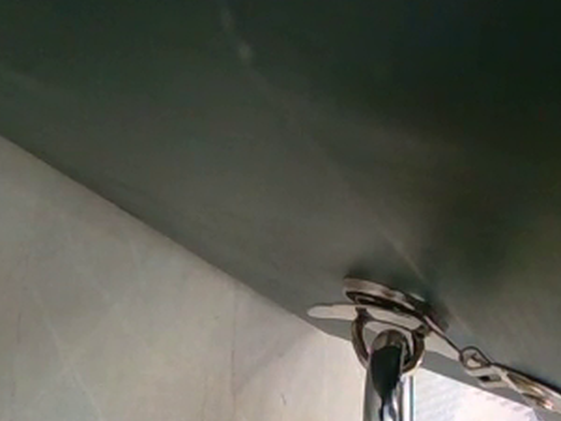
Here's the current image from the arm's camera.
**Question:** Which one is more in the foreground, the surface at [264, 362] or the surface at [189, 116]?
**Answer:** surface at [189, 116]

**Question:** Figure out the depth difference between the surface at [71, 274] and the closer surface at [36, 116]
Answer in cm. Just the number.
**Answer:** 3.2

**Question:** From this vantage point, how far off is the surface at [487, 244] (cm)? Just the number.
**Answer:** 6.6

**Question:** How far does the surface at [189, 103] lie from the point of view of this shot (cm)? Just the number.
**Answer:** 6.4

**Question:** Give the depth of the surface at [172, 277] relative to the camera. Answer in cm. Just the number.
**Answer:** 13.7

